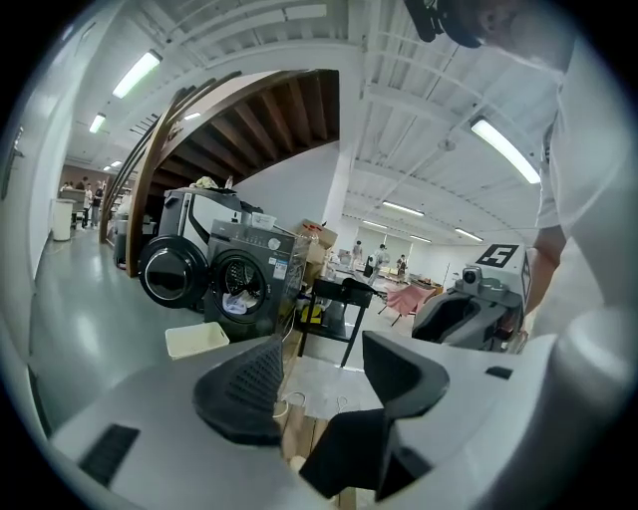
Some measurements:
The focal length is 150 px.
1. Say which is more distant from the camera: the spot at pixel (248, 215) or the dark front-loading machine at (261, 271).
The spot at pixel (248, 215)
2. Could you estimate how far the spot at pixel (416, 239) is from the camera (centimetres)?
471.9 cm
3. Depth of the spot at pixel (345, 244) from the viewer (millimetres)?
4685 mm
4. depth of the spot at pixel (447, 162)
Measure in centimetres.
179.0 cm
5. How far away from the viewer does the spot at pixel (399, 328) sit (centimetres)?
237.6 cm
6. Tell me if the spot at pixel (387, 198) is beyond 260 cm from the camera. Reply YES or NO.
YES
